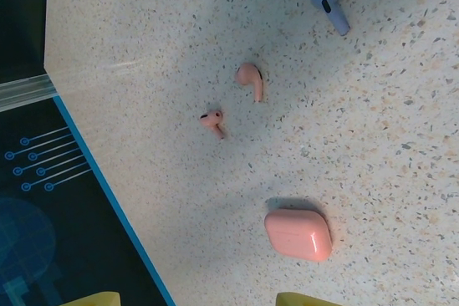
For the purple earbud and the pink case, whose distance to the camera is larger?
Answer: the pink case
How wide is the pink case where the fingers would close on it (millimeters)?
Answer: 55 millimetres
